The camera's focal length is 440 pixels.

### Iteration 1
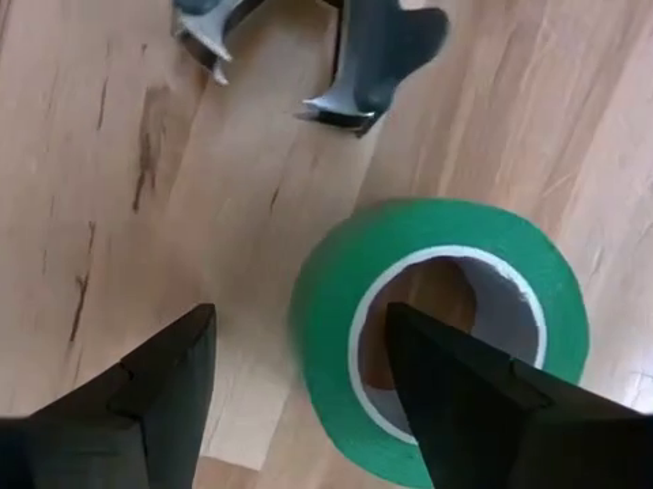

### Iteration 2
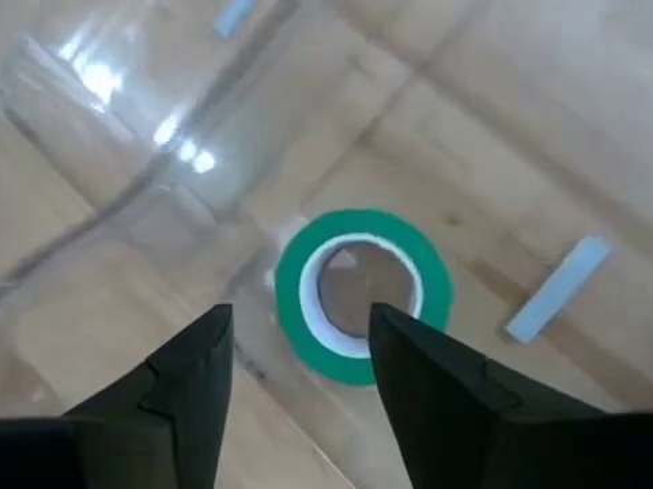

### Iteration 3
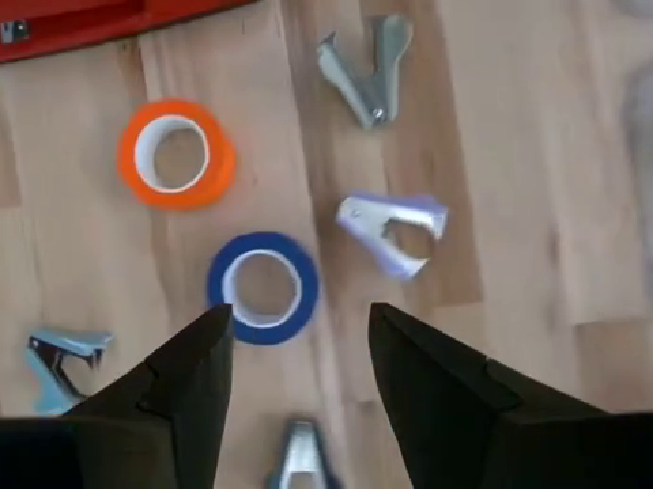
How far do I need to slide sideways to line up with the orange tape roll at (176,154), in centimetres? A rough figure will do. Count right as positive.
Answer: -6
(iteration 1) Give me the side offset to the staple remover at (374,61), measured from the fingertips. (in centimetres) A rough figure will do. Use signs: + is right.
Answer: 1
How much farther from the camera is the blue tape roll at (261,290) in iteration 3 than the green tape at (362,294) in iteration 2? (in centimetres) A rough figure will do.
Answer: 8
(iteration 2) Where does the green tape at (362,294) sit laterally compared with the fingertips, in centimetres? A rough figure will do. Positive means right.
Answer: 3
